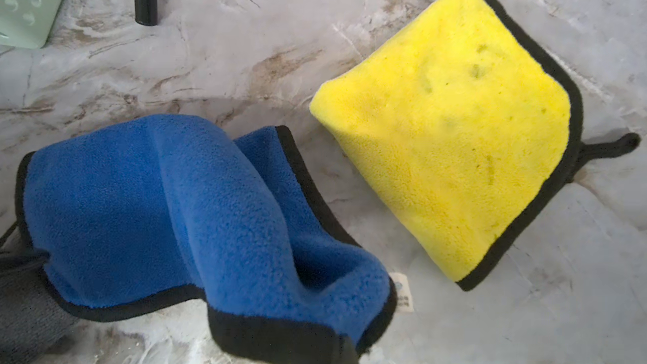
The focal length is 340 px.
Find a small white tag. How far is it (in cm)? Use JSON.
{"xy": [407, 293], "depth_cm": 22.4}
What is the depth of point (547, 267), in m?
0.226
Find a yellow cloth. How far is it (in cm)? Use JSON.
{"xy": [453, 118], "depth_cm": 23.4}
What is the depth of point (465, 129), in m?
0.232
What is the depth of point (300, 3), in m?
0.279
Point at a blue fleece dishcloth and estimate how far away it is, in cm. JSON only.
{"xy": [149, 174], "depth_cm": 19.0}
